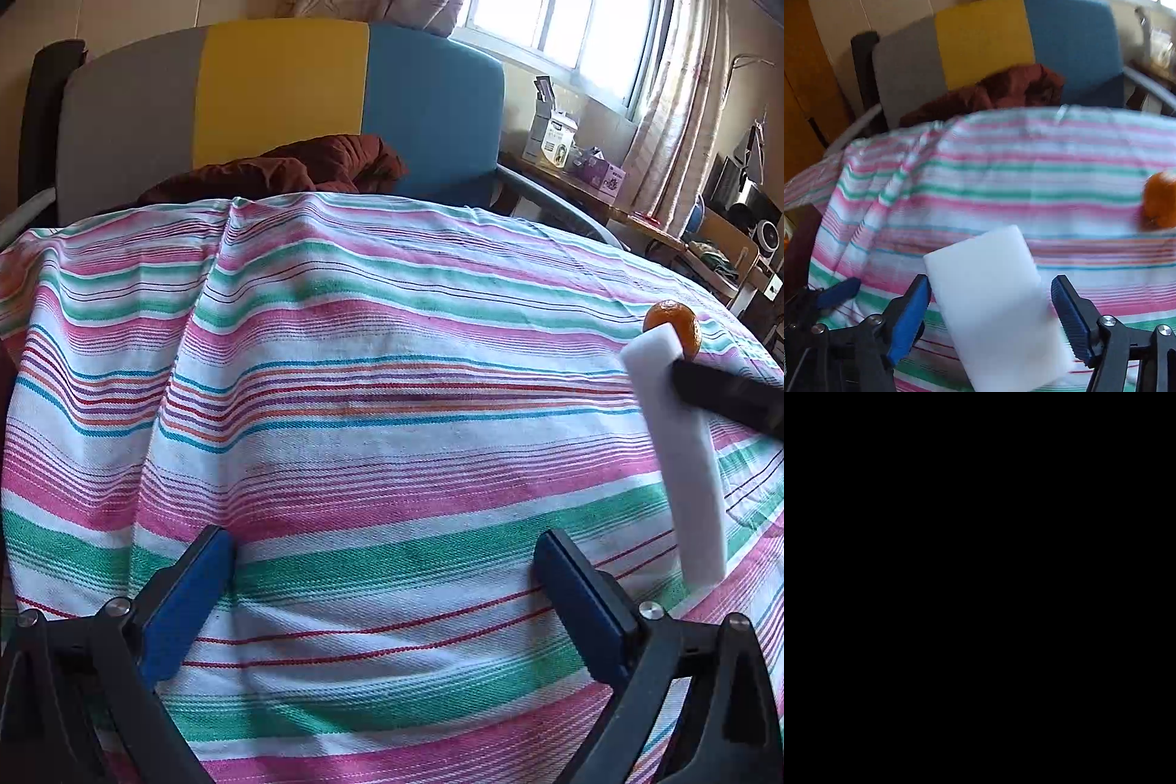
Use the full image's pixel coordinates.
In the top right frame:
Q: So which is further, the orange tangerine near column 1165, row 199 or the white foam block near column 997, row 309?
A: the orange tangerine
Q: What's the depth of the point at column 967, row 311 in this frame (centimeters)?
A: 10.1 cm
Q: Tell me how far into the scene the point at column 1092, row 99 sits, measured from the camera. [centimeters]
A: 71.7 cm
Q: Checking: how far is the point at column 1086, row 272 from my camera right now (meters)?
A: 0.142 m
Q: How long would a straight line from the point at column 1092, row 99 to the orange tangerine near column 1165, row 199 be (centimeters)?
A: 77.9 cm
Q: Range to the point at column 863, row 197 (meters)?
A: 0.281 m
